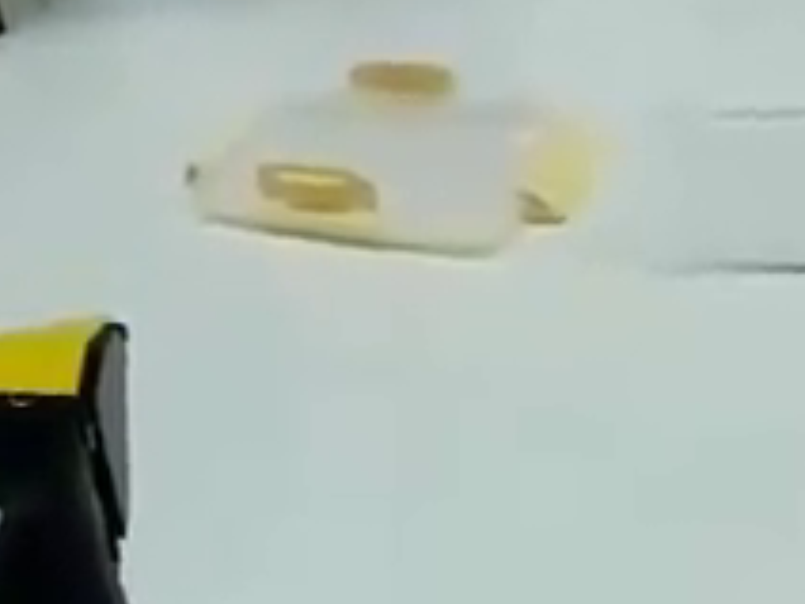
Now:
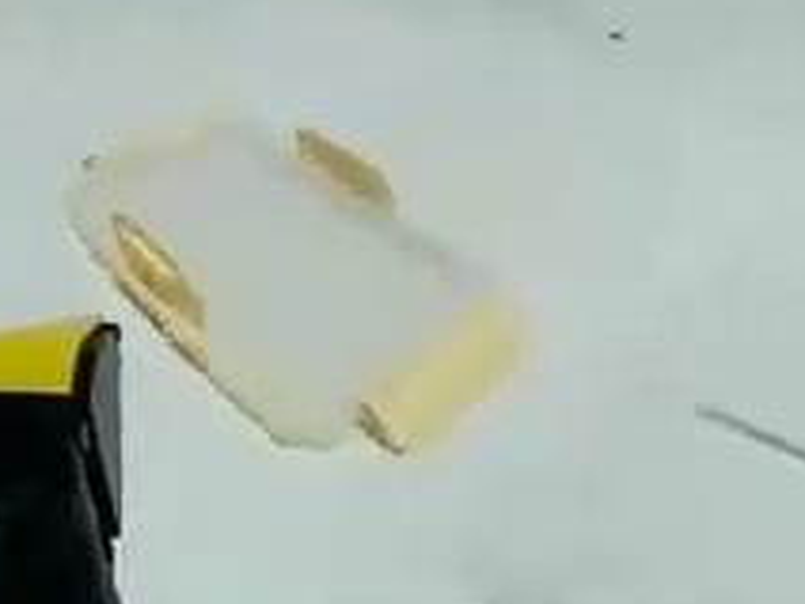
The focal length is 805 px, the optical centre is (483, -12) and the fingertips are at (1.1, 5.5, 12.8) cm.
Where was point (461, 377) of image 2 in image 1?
[577, 163]
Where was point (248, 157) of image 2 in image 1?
[312, 116]
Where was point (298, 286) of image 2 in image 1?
[416, 165]
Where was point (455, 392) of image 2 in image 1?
[572, 174]
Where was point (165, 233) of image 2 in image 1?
[316, 160]
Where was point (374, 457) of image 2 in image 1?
[541, 235]
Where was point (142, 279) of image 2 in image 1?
[300, 205]
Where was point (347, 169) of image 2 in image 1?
[409, 79]
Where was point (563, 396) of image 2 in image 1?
[646, 150]
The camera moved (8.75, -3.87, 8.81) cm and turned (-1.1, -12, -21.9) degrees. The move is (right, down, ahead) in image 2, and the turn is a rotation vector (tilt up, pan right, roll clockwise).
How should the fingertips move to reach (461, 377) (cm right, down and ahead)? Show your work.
Match in image 1: (577, 163)
Lens distortion: large, but it has little effect on this depth
Without the rotation = (577, 163) rotated by (1.1, 12, 21.9) degrees = (676, 209)
Parallax in x = 676 - 461 = 215 px
Pixels from centre = 676 - 483 = 193 px
Depth = (focal length * move right - pixels from centre * move ahead) / parallax = (805 * 8.75 - 193 * 8.81) / 215 = (7043.75 - 1700.33) / 215 = 5343.42 / 215 = 24.9 cm
Right of the camera ~ -0.8 cm
Down from the camera ~ 13.2 cm
From the fingertips = (right, down, depth) - fingertips = (-0.8, 13.2, 24.9) - (1.1, 5.5, 12.8) = (-1.9, 7.7, 12.1) cm
Between the fingers? no
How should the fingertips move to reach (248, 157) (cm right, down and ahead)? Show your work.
Match in image 1: (312, 116)
Lens distortion: small
Without the rotation = (312, 116) rotated by (1.1, 12, 21.9) degrees = (448, 58)
Parallax in x = 448 - 248 = 200 px
Pixels from centre = 448 - 483 = -35 px
Depth = (focal length * move right - pixels from centre * move ahead) / parallax = (805 * 8.75 - (-35) * 8.81) / 200 = (7043.75 - (-308.35)) / 200 = 7352.1 / 200 = 36.8 cm
Right of the camera ~ -11.3 cm
Down from the camera ~ 8.1 cm
From the fingertips = (right, down, depth) - fingertips = (-11.3, 8.1, 36.8) - (1.1, 5.5, 12.8) = (-12.4, 2.6, 24.0) cm
Between the fingers? no
